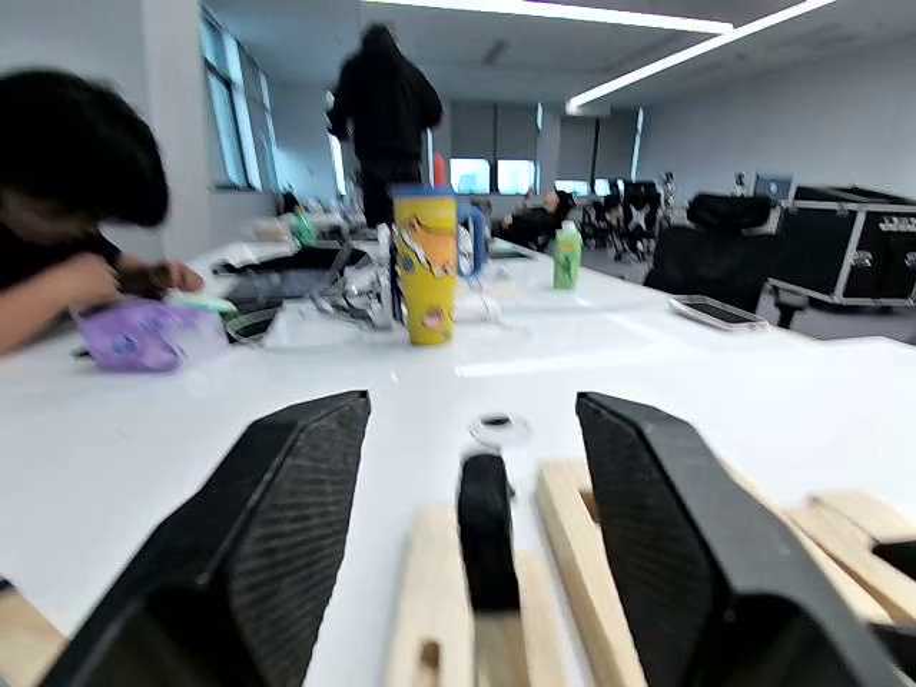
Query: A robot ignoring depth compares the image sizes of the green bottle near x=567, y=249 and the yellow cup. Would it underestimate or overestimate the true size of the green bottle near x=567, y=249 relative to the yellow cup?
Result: Underestimate.
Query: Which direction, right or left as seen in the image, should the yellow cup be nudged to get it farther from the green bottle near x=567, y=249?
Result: Left.
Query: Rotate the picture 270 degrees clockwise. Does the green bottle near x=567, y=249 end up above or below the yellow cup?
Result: Above.
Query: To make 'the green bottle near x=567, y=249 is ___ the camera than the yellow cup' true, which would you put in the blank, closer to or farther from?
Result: Farther from.
